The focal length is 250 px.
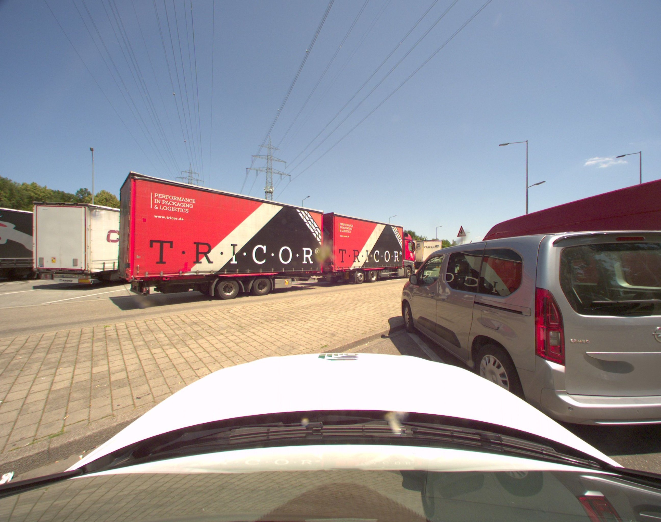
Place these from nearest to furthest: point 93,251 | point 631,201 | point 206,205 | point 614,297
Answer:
point 614,297, point 631,201, point 206,205, point 93,251

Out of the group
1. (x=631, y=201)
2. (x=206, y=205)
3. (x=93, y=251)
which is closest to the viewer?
(x=631, y=201)

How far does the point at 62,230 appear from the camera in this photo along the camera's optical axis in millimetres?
11465

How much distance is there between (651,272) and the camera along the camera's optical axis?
7.26 feet

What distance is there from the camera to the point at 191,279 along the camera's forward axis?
9023 mm

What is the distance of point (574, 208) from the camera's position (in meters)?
4.29

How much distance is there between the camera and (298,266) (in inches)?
459

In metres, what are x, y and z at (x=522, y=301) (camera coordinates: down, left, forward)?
(0.37, -1.65, 2.19)

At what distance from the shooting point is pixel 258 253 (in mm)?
10242

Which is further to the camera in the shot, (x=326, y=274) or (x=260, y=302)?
(x=326, y=274)

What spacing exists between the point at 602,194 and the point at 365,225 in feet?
39.1

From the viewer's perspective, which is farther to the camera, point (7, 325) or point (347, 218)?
point (347, 218)

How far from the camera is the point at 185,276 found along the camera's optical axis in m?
8.34

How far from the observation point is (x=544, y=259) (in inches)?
83.7

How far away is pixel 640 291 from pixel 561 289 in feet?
1.68

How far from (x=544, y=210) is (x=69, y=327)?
34.0 ft

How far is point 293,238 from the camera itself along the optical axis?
11396 millimetres

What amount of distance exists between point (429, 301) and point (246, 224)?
7.91 meters

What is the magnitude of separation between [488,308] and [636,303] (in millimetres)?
1019

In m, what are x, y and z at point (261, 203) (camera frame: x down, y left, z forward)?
(-2.29, 3.08, 10.30)

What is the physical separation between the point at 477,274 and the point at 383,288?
8.80 m

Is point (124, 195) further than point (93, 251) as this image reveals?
No

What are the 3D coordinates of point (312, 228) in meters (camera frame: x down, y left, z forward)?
(-1.53, 1.13, 12.35)
